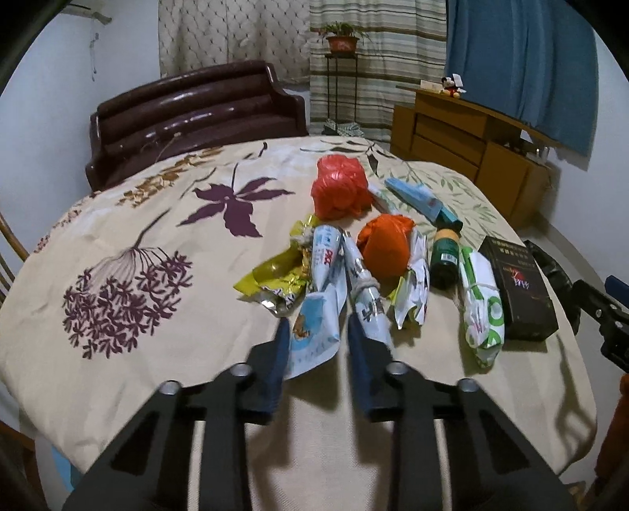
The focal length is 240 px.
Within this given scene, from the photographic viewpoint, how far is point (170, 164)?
429mm

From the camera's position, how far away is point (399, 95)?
72.84 inches

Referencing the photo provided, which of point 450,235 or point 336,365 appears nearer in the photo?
point 336,365

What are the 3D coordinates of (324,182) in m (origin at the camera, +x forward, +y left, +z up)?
(0.202, -0.006, 0.071)

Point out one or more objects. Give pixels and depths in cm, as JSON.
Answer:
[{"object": "floral-cloth table", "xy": [130, 220], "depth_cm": 23.4}, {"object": "dark green bottle", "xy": [444, 261], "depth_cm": 15.0}, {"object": "crumpled red plastic bag", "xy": [340, 189], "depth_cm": 20.4}, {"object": "black cardboard box", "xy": [519, 287], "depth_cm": 13.0}]

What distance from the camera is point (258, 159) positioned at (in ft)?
1.089

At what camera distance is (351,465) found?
84mm

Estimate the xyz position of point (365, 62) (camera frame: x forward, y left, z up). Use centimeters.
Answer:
(170.7, -46.3, 196.3)

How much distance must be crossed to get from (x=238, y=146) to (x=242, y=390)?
518mm

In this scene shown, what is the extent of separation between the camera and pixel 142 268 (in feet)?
0.571

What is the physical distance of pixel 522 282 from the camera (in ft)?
0.438

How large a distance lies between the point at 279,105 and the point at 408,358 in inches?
94.02

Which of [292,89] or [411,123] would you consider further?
[292,89]

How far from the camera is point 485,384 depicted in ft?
0.352

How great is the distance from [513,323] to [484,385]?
0.043 m

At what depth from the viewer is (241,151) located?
0.427 m

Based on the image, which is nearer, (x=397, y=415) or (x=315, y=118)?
(x=397, y=415)

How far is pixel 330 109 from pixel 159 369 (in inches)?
100.61
